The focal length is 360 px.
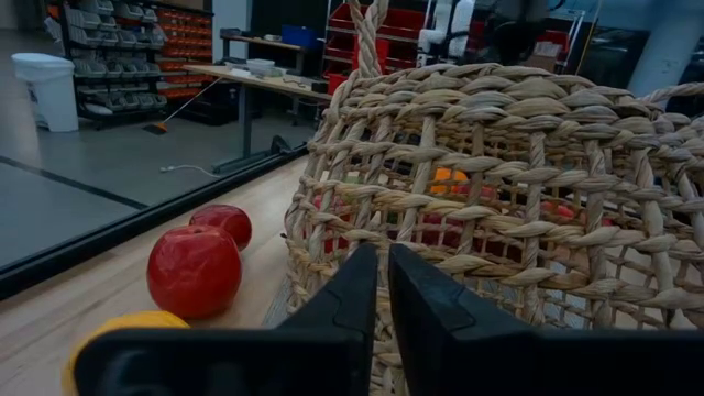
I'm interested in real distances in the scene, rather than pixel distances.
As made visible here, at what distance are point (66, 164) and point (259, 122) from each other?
2.21m

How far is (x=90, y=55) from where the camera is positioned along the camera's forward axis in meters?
2.92

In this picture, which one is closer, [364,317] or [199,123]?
[364,317]

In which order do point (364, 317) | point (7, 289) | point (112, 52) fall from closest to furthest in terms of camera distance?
point (364, 317), point (7, 289), point (112, 52)

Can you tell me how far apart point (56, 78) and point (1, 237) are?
1.63m

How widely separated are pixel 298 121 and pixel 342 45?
1.05 meters

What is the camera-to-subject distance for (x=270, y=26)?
449.9 centimetres

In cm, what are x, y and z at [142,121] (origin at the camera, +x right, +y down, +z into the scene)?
(-204.1, -75.4, 339.4)

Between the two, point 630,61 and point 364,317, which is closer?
point 364,317

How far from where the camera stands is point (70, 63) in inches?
105.83

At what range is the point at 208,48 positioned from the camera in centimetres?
391.0

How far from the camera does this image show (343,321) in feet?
0.20

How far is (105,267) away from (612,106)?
421mm

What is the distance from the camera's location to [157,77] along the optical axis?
133.70 inches

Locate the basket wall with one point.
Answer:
(462, 209)

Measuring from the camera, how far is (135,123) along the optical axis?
3.36m

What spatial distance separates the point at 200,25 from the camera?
376.4 centimetres

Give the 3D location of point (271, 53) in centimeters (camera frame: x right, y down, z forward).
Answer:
(-98.2, -172.0, 415.9)
